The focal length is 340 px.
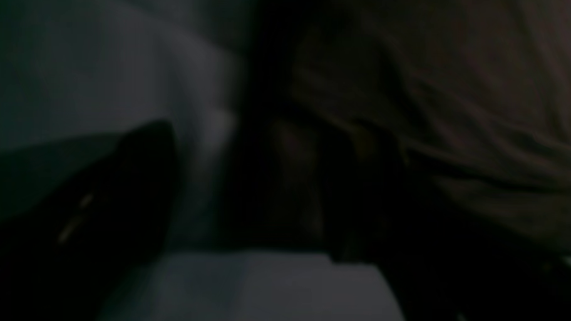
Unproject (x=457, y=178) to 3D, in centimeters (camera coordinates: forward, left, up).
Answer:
(20.3, -9.8, -1.0)

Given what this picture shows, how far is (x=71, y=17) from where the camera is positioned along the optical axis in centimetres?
10.0

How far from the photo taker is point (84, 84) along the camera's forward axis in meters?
0.101

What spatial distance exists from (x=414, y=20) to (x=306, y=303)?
0.163m

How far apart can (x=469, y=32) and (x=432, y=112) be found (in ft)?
0.278

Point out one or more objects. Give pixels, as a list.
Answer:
- T-shirt [446,67]

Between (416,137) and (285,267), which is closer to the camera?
(285,267)

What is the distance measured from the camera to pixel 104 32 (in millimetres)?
105

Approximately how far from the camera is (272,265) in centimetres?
13.7

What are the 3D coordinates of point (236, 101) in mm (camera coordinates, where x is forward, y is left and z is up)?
(132, 19, 23)

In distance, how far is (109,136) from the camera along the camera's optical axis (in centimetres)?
10.4

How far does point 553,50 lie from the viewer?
31.8cm

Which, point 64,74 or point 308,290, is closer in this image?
point 64,74

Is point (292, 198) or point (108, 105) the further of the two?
point (292, 198)

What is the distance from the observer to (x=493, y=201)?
0.731 feet

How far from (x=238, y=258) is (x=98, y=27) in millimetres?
93

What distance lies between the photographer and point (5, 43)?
0.089 metres

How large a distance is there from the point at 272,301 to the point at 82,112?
98 mm
